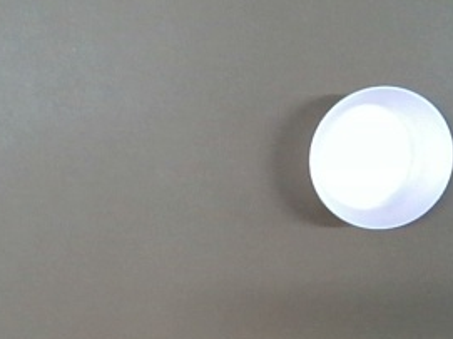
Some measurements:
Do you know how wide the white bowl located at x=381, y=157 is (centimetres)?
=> about 12.2 cm
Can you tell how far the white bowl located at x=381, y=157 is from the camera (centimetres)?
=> about 58.5 cm
